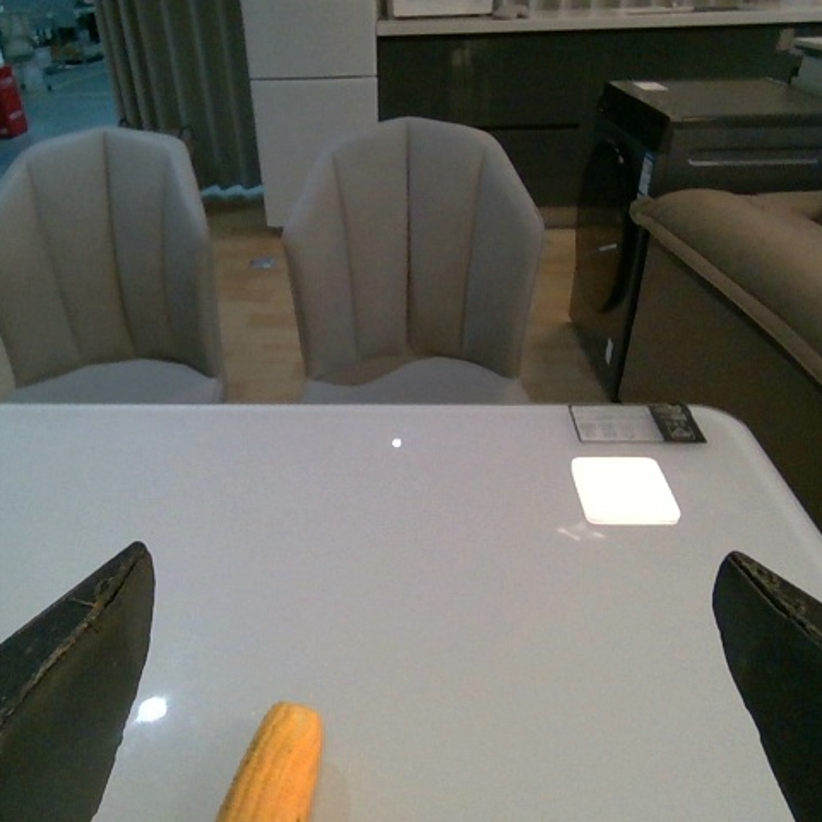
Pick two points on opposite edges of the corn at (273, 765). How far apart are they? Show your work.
Physical size: about 4.5 cm
Edges: (242, 759), (319, 774)
Apparent size = sqrt((319 - 242)^2 + (774 - 759)^2) = 78 px
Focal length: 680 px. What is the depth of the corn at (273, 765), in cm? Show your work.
Distance = focal length * physical size / apparent size = 680 * 4.5 / 78 = 39.2 cm
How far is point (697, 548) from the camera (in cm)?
61.3
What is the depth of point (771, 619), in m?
0.087
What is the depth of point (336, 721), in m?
0.460
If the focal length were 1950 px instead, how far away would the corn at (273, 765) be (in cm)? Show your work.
Distance = focal length * physical size / apparent size = 1950 * 4.5 / 78 = 112.5 cm
